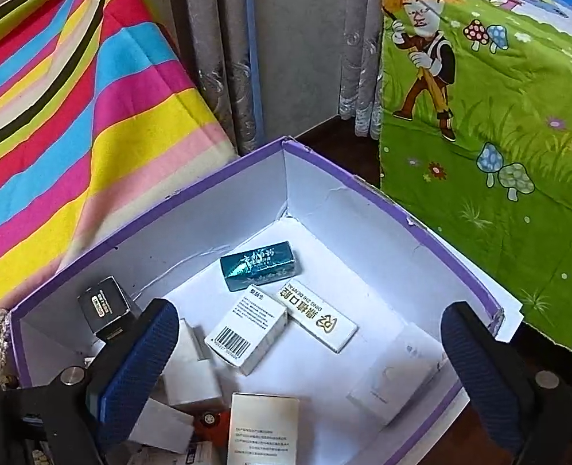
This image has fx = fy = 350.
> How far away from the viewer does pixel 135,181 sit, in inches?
11.3 in
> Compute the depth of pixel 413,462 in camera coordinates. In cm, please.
26.3 cm
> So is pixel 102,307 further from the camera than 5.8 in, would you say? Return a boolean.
True
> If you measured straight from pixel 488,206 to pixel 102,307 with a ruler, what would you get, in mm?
523 mm
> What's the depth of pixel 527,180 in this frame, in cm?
39.8 cm
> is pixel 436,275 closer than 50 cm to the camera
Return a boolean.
True
